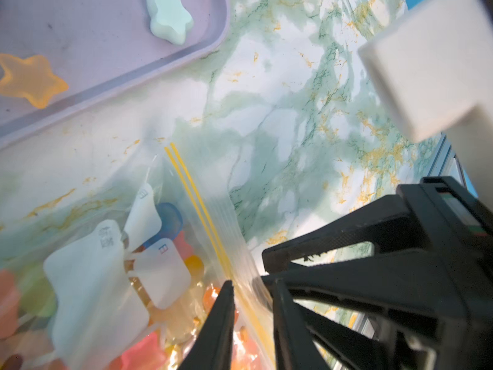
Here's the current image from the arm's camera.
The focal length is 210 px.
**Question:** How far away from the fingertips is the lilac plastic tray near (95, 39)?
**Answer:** Around 13.8 cm, I'd say.

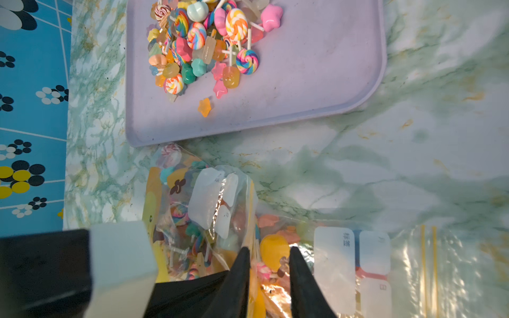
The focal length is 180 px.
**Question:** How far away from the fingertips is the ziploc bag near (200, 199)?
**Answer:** Around 10.8 cm, I'd say.

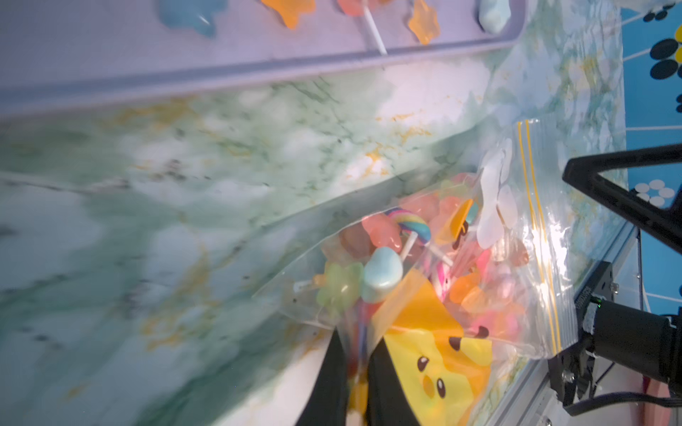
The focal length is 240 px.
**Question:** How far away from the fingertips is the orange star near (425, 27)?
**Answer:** Around 15.3 cm, I'd say.

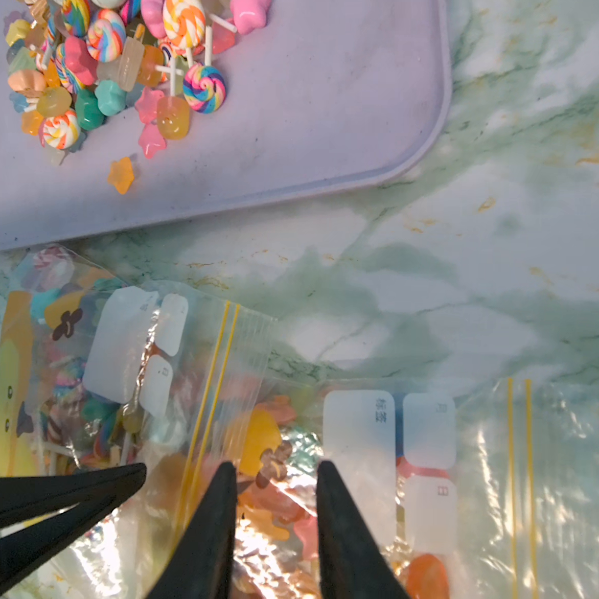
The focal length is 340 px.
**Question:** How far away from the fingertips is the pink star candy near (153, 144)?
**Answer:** Around 19.7 cm, I'd say.

